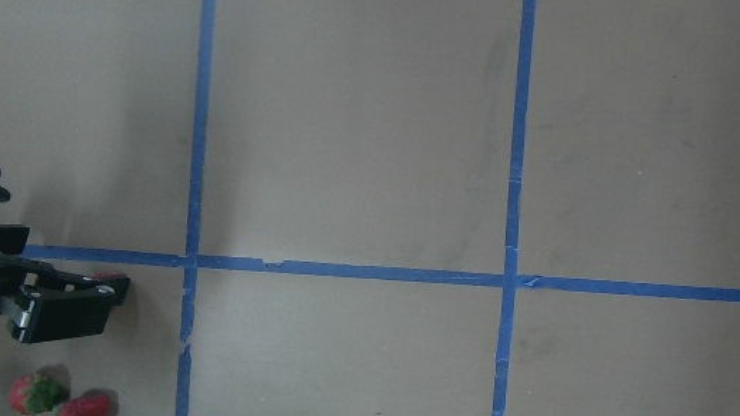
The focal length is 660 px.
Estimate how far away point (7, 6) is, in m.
0.49
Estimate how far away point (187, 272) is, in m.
0.51
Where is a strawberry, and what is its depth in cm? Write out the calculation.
Location: (35, 393)
Edge pixels: (34, 373), (41, 412)
Size in pixels = sqrt((41 - 34)^2 + (412 - 373)^2) = 40 px
Real size ≈ 2.9 cm
Depth = focal length * real size / size in pixels = 660 * 2.9 / 40 = 47.9 cm
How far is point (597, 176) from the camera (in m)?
0.51
